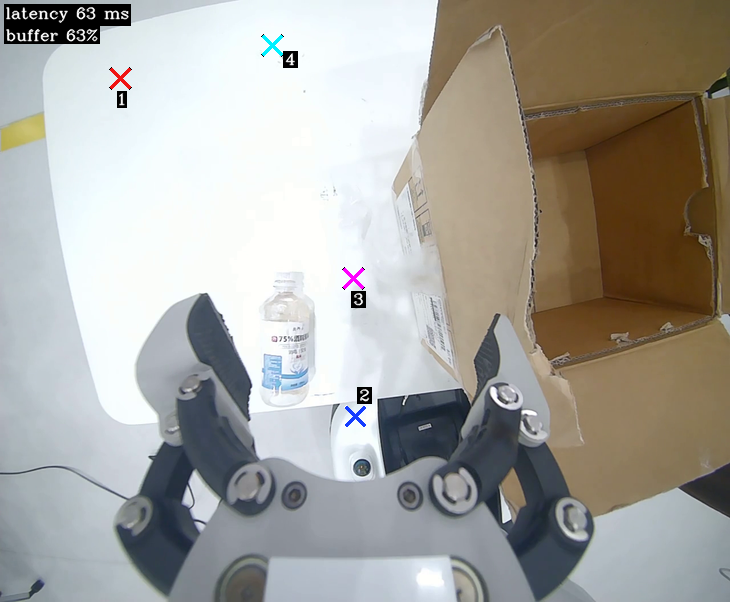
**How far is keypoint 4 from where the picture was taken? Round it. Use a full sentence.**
The depth of keypoint 4 is 0.35 m.

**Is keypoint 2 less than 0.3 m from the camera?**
No

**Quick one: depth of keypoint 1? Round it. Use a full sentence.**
Keypoint 1 appears at a camera distance of 0.35 m.

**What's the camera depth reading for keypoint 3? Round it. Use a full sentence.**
From the lens, keypoint 3 is about 0.40 m away.

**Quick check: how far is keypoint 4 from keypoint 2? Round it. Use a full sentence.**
The Euclidean distance from keypoint 4 to keypoint 2 measures 0.77 m.

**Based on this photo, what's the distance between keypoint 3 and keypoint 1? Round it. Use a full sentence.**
The straight-line distance between keypoint 3 and keypoint 1 is 0.43 m.

